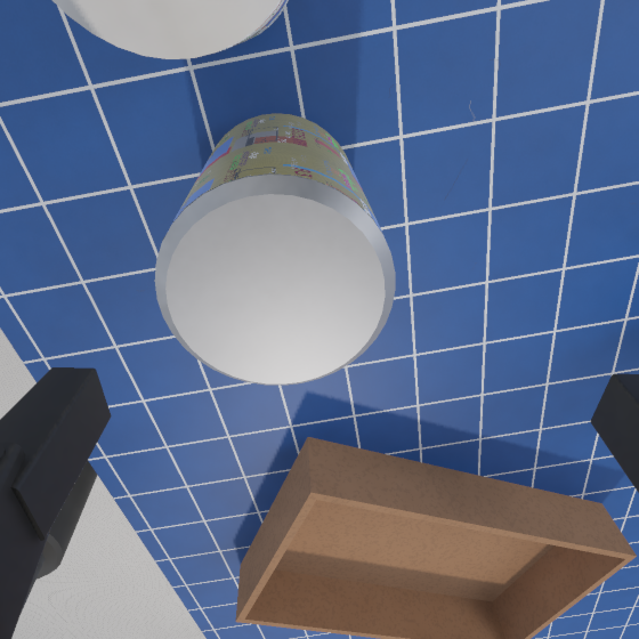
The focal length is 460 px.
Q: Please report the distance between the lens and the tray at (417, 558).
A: approximately 419 mm
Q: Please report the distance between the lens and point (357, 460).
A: approximately 327 mm
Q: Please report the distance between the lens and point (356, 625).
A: approximately 400 mm
